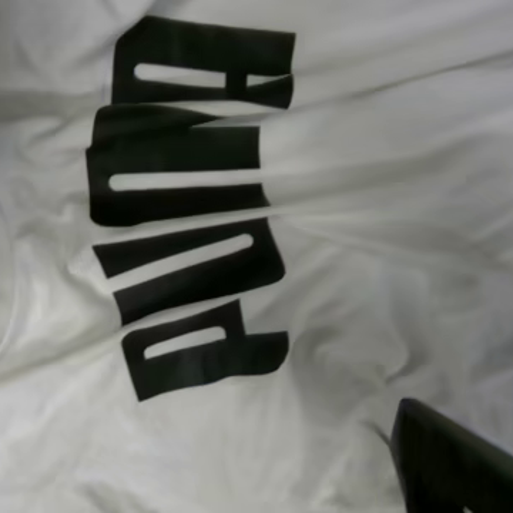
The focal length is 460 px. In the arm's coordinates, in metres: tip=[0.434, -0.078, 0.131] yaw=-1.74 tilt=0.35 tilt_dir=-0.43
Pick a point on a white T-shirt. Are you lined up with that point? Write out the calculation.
White T-shirt: at (308, 207)
Spot straight below the gripper: (163, 291)
Gap right in the image ~ 0.073 m
Gap up in the image ~ 0.043 m
Image right, in the arm's axes = (cos(yaw), sin(yaw)) = (cos(-1.74), sin(-1.74)) = (-0.168, -0.986)
Image up, in the arm's axes = (-sin(yaw), cos(yaw)) = (0.986, -0.168)
Move = gap right * image right + gap up * image up = 0.073 * (-0.168, -0.986) + 0.043 * (0.986, -0.168) = (0.030, -0.079) m
New position = tip + move = (0.434, -0.078) + (0.030, -0.079) = (0.464, -0.157) m
Length of the move = sqrt(0.030**2 + (-0.079)**2) = 0.085 m
Lined up (within 0.02 m)? 0.085 >= 0.02, so no
